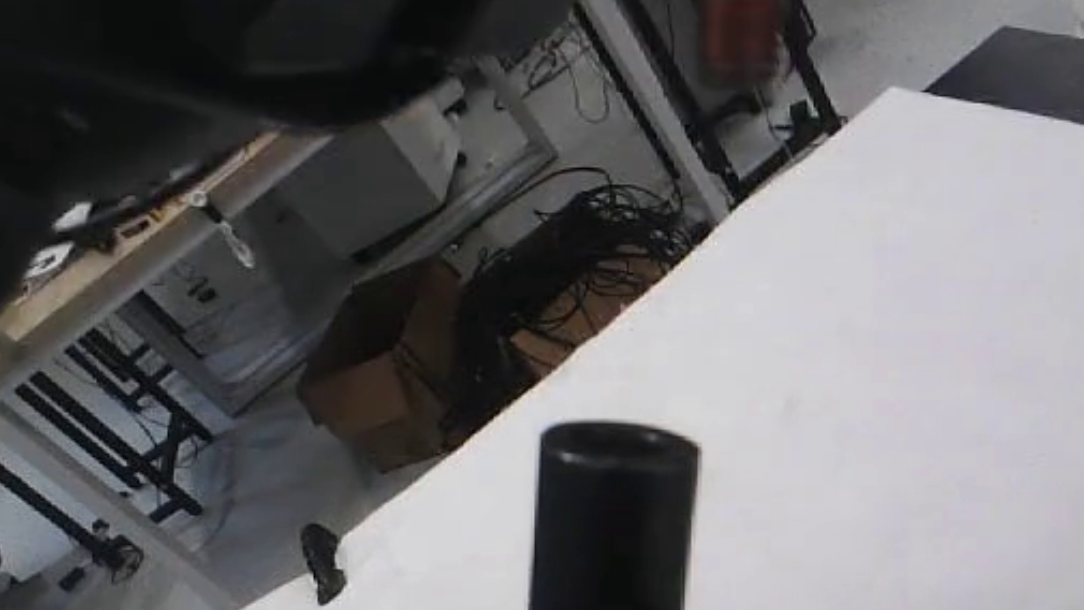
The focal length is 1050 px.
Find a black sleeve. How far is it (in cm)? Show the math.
Position in the image: (612, 533)
Endpoints: (531, 584), (683, 596)
Span in pixels = √((683 - 531)² + (596 - 584)²) = 152 px
Real span ≈ 1.6 cm
Distance = focal length · real span / span in pixels = 1050 · 1.6 / 152 = 11.1 cm
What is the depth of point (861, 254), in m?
0.627
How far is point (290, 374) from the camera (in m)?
2.929
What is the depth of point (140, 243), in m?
1.609
